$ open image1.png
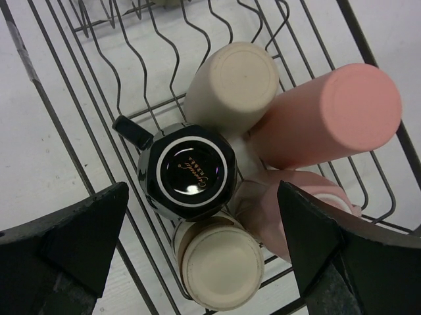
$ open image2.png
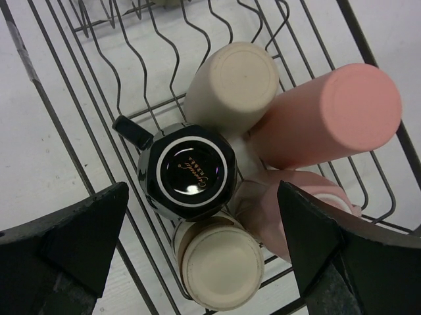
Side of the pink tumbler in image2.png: right.
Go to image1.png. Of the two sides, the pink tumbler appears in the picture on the right.
